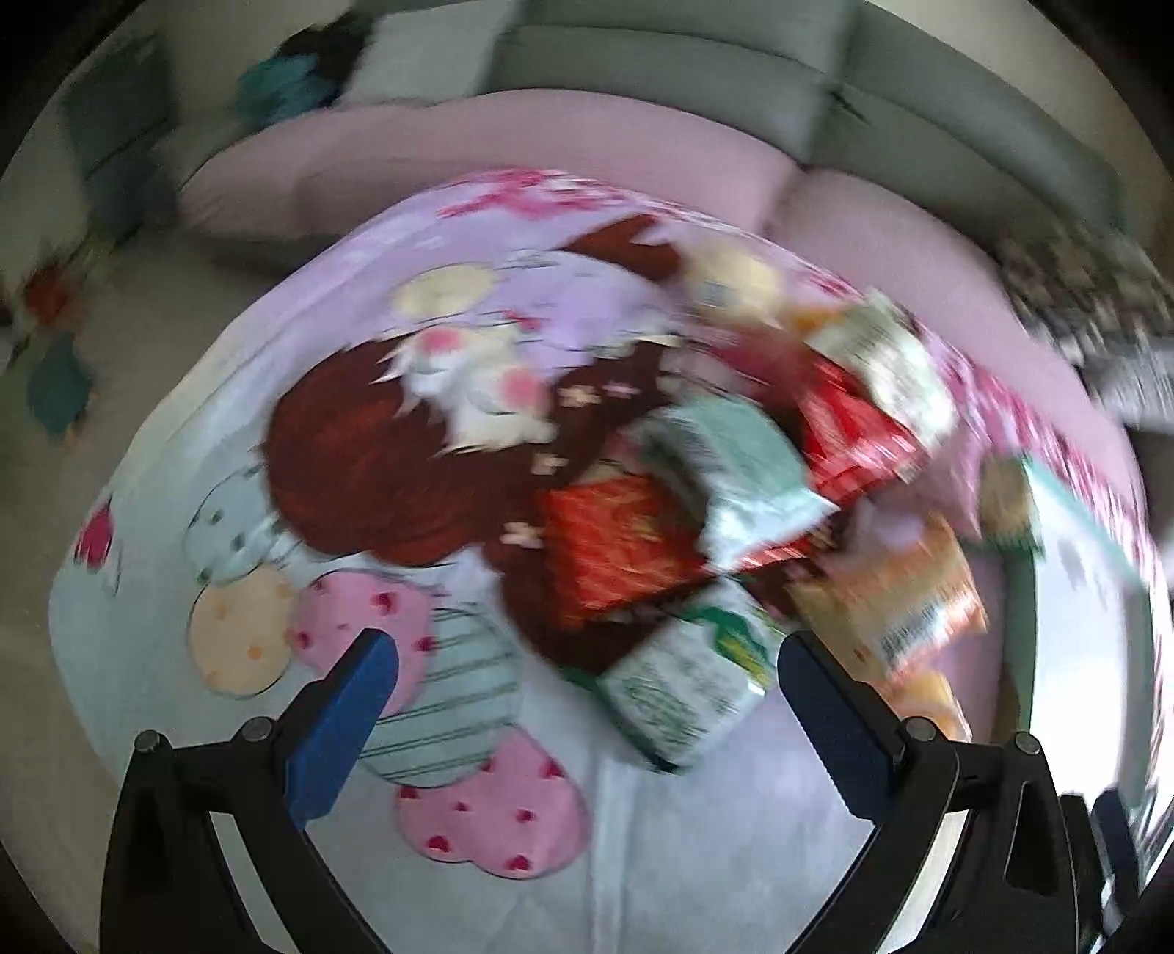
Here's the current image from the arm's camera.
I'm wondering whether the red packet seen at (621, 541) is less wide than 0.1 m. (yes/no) Yes.
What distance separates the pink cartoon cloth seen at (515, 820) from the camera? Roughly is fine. Around 12 cm.
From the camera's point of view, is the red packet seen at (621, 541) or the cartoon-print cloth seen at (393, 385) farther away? The cartoon-print cloth.
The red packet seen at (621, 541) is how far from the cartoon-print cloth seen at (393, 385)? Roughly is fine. Around 13 cm.
